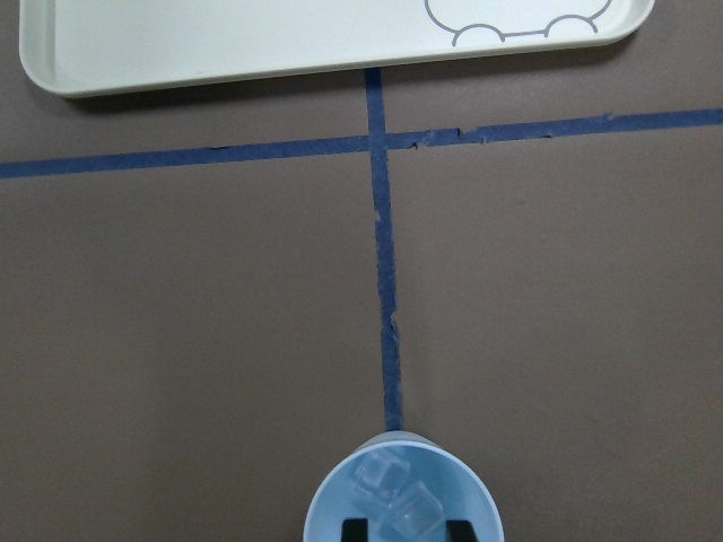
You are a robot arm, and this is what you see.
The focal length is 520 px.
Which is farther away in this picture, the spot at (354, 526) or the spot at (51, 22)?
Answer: The spot at (51, 22) is the more distant one.
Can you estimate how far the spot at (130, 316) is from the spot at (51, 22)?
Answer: It comes to 19.6 centimeters.
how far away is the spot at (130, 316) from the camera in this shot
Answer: Estimated at 30.2 centimeters.
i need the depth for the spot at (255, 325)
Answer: Close to 29.8 centimeters.
